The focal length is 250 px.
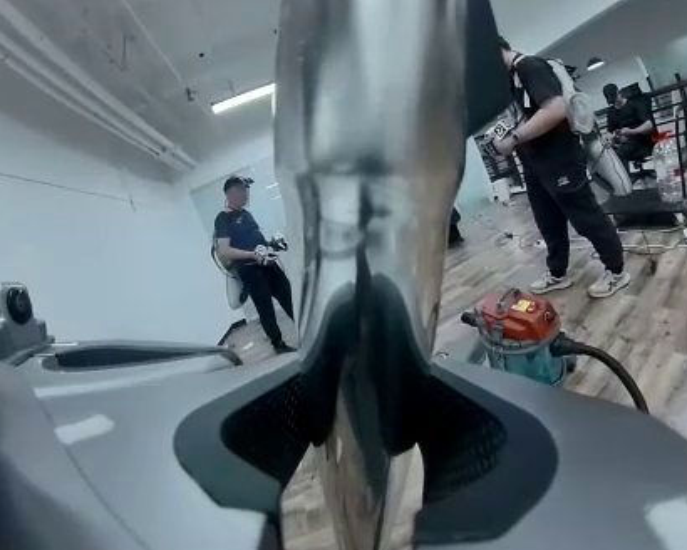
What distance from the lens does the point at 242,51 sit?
2.615m

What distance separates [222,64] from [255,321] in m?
3.943

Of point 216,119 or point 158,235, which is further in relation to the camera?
point 216,119

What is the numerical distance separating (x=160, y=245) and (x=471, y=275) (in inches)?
140.24

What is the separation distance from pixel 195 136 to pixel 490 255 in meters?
4.762

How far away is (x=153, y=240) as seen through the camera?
2.732 metres

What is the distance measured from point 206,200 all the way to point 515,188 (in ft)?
19.287

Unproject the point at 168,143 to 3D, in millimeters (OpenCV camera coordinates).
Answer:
(-2307, -1583, 2664)

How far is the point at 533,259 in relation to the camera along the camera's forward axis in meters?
1.820

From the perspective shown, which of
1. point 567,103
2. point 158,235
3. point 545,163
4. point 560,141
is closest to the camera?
point 567,103

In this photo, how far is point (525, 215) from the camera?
2.864 m

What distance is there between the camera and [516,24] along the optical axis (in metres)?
2.059

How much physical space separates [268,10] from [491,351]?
4059 mm

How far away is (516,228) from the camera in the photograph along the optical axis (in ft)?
8.530

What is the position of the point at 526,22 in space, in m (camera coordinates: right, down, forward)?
(2.582, -3.516, 1.922)

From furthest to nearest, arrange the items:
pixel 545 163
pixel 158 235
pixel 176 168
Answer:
pixel 176 168 > pixel 158 235 > pixel 545 163

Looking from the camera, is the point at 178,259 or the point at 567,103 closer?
the point at 567,103

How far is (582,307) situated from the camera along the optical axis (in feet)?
3.521

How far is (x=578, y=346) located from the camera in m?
0.665

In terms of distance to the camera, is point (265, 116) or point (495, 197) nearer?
point (265, 116)

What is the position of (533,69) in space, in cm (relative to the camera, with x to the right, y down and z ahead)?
(85.5, -90.3, 71.4)

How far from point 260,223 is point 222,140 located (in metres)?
1.597

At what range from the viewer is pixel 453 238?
3.400 meters
